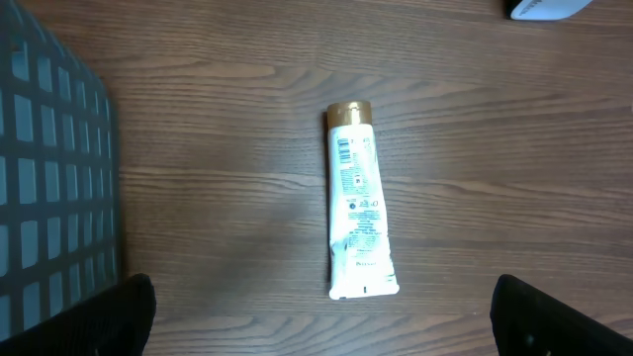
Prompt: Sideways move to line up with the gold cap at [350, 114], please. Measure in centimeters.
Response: Right 3.4 centimeters.

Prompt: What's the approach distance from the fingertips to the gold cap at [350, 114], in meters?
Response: ~0.256 meters.

